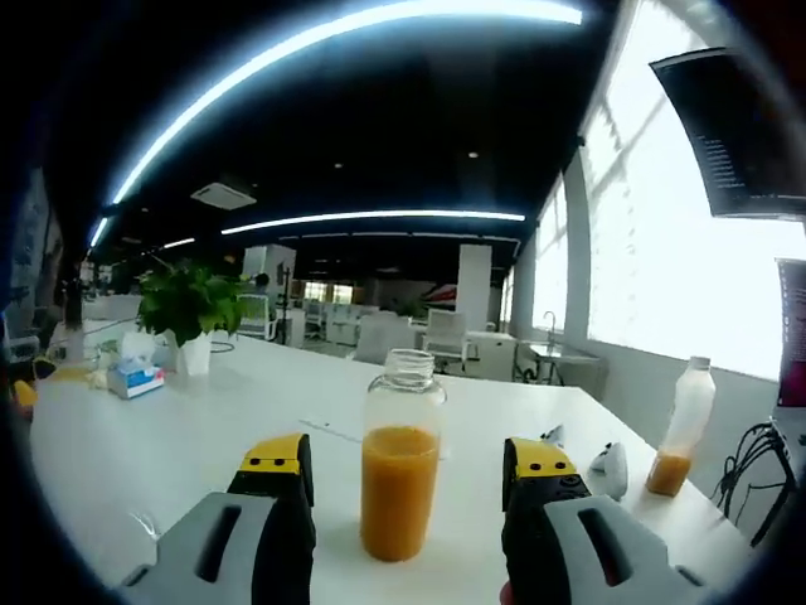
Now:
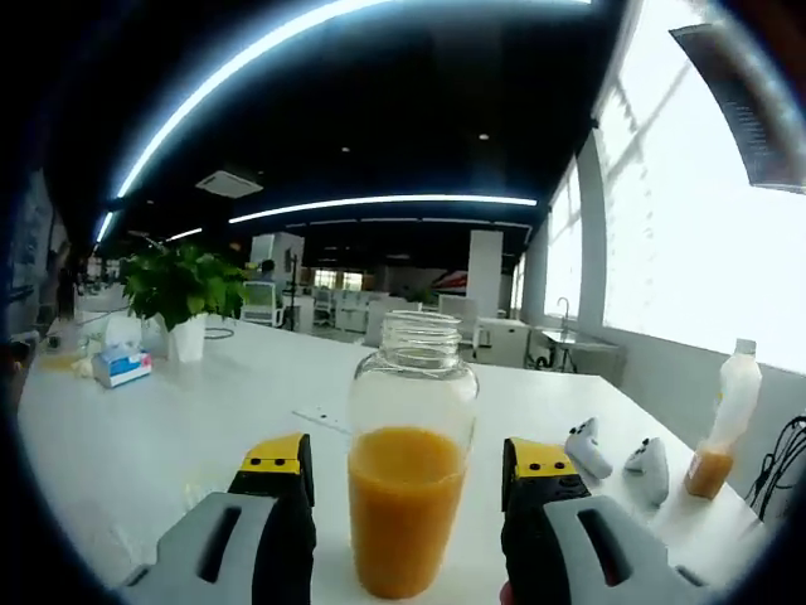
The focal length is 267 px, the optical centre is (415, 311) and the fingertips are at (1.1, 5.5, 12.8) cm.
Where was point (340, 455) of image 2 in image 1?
[346, 461]
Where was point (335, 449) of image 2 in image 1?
[338, 456]
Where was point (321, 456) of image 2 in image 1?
[321, 463]
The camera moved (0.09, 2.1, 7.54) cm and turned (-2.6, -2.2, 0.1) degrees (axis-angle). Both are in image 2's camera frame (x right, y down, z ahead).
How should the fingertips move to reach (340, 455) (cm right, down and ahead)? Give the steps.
In image 1: (346, 461)
Lens distortion: too large to triangulate
Depth ≈ 31.0 cm
Right of the camera ≈ -9.9 cm
Down from the camera ≈ 19.2 cm
Offset = (right, down, depth) − fingertips = (-9.9, 19.2, 31.0) − (1.1, 5.5, 12.8) = (-11.0, 13.7, 18.2) cm
If I closed now, would that point be between the fingertips? no
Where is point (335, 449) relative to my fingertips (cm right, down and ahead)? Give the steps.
In image 1: (338, 456)
Lens distortion: too large to triangulate
Depth ≈ 32.3 cm
Right of the camera ≈ -11.0 cm
Down from the camera ≈ 19.0 cm
Offset = (right, down, depth) − fingertips = (-11.0, 19.0, 32.3) − (1.1, 5.5, 12.8) = (-12.1, 13.5, 19.5) cm
If I closed now, would that point be between the fingertips? no
